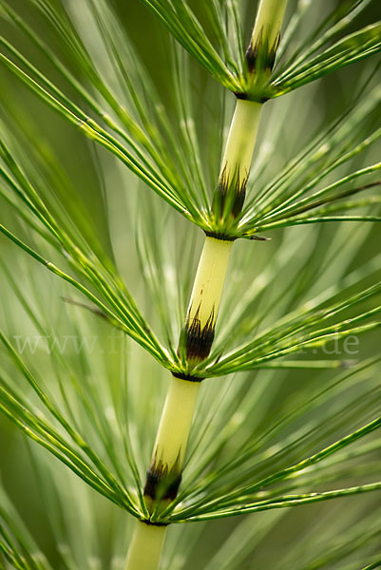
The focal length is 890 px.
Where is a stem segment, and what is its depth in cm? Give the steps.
Pixel: (171, 443)
Endpoints: (152, 511), (185, 380)
Span in pixels = sqrt((185 - 152)^2 + (511 - 380)^2) = 135 px
Actual span: about 4.0 cm
Distance = focal length * actual span / span in pixels = 890 * 4.0 / 135 = 26.4 cm
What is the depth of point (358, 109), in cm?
29.1
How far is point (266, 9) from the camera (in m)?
0.237
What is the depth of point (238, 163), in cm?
24.4
